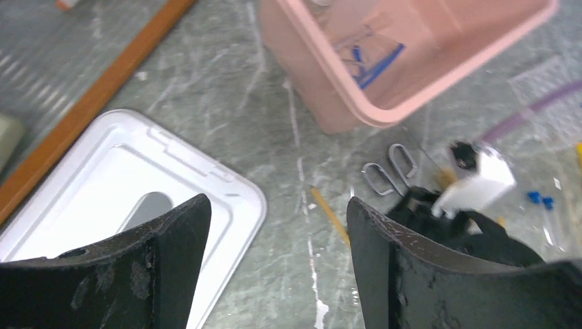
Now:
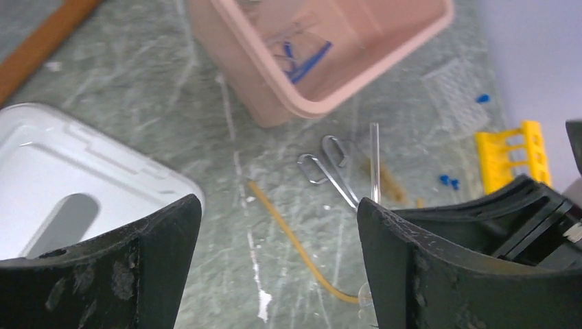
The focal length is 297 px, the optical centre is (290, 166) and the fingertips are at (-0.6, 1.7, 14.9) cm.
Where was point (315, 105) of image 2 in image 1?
[383, 113]
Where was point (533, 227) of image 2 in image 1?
out of view
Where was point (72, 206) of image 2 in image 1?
[149, 203]
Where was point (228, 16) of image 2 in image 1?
[297, 22]
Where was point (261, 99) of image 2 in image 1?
[327, 105]
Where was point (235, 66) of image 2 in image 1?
[302, 71]
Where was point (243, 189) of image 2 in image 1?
[305, 196]
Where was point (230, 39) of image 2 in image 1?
[300, 45]
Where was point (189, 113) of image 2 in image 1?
[256, 118]
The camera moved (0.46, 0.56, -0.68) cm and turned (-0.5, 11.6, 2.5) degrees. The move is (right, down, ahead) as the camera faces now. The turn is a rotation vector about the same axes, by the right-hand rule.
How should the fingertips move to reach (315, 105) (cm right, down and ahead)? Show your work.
In image 1: (383, 113)
Lens distortion: small
Without the rotation = (383, 113) rotated by (0.5, -11.6, -2.5) degrees = (318, 110)
Parallax in y = 110 - 105 = 5 px, too small to triangulate
Depth by eye ~ 26.6 cm
Right of the camera = (x - centre x) * depth / focal length = (315 - 290) * 26.6 / 297 = 2.2 cm
Down from the camera = (y - centre y) * depth / focal length = (105 - 166) * 26.6 / 297 = -5.5 cm
Offset = (right, down, depth) - fingertips = (2.2, -5.5, 26.6) - (-0.6, 1.7, 14.9) = (2.8, -7.2, 11.7) cm
Between the fingers? no
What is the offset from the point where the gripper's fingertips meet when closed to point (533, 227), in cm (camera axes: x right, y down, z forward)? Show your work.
In image 1: out of view, so can't triangulate
Depth by eye ~ 17.7 cm
Right of the camera ~ 14.7 cm
Down from the camera ~ 3.7 cm
Offset = (right, down, depth) - fingertips = (14.7, 3.7, 17.7) - (-0.6, 1.7, 14.9) = (15.3, 2.0, 2.8) cm
Between the fingers? no
